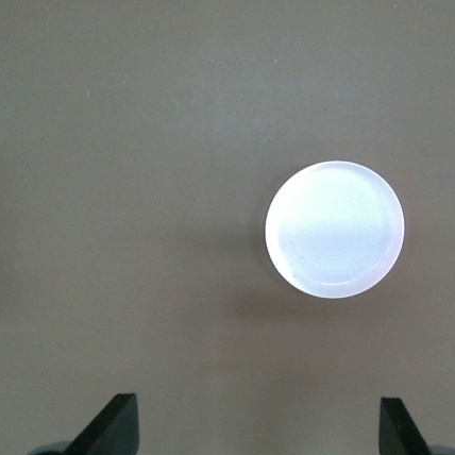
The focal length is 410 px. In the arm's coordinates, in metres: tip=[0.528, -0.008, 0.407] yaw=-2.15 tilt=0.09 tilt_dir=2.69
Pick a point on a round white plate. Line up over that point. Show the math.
Round white plate: pixel (335, 222)
Going straight down, the gripper lands at: (275, 240)
Offset right in the picture ≈ 0.082 m
Offset up in the picture ≈ 0.021 m
Picture right, in the arm's axes = (cos(yaw), sin(yaw)) = (cos(-2.15), sin(-2.15)) = (-0.547, -0.837)
Picture up, in the arm's axes = (-sin(yaw), cos(yaw)) = (0.837, -0.547)
Move = offset right × picture right + offset up × picture up = 0.082 × (-0.547, -0.837) + 0.021 × (0.837, -0.547) = (-0.027, -0.080) m
New position = tip + move = (0.528, -0.008) + (-0.027, -0.080) = (0.501, -0.088) m
Distance to move = √((-0.027)² + (-0.080)²) = 0.084 m
Already lined up (within 0.02 m)? 0.084 ≥ 0.02, so no
